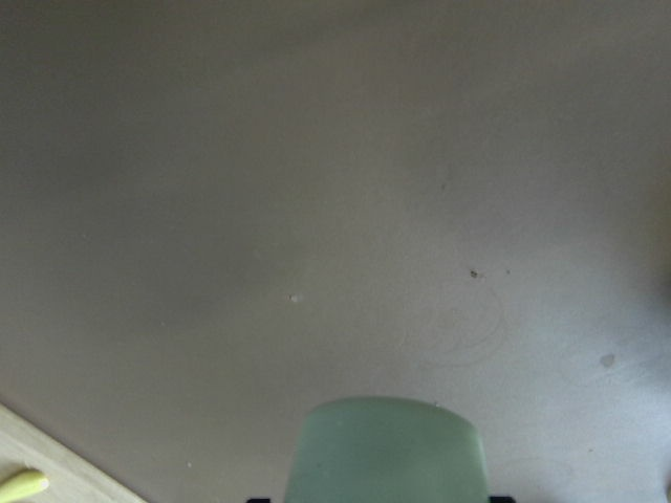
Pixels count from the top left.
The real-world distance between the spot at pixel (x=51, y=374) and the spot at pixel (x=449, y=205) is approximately 27cm.
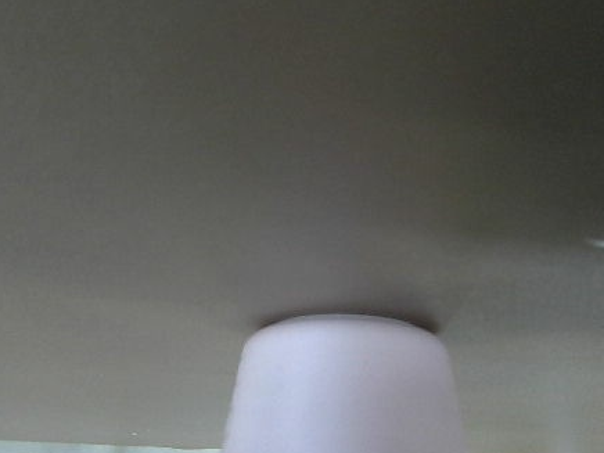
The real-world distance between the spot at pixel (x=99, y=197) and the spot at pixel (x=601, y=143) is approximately 7cm.
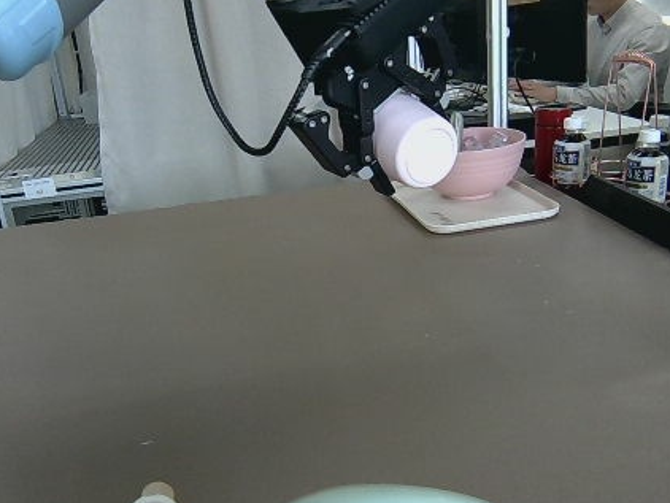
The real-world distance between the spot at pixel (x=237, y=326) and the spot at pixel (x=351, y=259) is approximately 24cm.
